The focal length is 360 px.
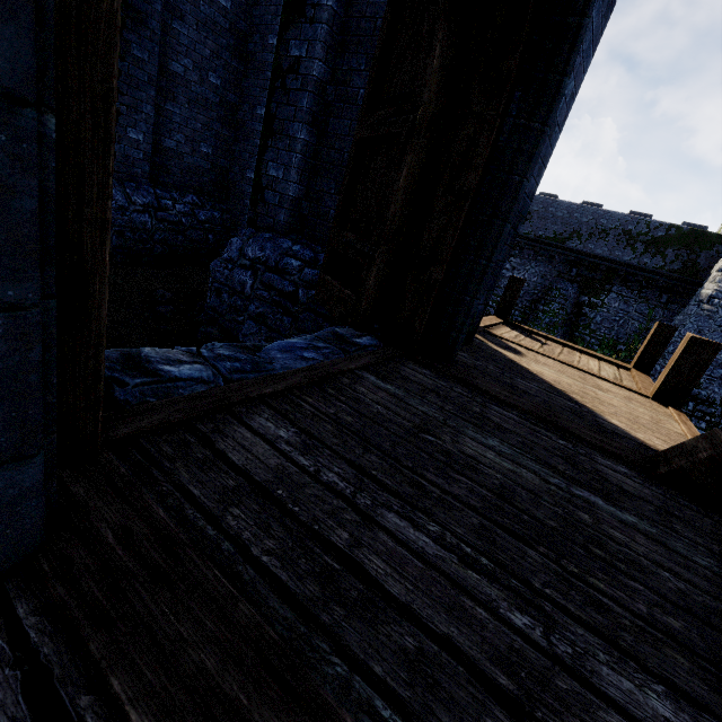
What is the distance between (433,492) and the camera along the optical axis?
1.73 meters

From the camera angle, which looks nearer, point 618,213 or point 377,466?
point 377,466

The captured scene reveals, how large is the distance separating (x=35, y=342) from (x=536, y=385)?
13.7 ft

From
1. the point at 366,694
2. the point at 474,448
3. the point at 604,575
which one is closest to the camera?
the point at 366,694

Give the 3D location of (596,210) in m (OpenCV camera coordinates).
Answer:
(14.22, -9.11, 21.83)

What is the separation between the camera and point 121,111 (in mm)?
7445

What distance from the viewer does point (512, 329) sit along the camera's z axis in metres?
8.17

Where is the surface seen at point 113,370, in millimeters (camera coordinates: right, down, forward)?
(-1244, 48, 1813)

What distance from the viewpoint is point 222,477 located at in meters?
1.43

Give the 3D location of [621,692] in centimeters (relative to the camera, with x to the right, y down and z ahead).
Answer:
(79, 101, 110)

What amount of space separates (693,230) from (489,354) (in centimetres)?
2334

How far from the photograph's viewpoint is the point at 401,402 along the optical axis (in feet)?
8.39

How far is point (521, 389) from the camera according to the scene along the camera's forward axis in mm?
3674

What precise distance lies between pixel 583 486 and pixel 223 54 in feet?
37.9

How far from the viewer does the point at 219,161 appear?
9.82 m

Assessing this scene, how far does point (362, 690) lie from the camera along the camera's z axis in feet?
2.99

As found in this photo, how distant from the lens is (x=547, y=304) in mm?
23484

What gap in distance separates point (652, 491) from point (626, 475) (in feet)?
0.54

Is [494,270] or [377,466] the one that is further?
[494,270]

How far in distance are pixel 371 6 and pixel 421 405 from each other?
199 inches

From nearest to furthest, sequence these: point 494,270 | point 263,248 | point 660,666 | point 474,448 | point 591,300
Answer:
point 660,666, point 474,448, point 494,270, point 263,248, point 591,300

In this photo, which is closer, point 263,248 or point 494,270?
point 494,270

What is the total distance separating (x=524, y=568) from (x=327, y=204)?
5.00 m
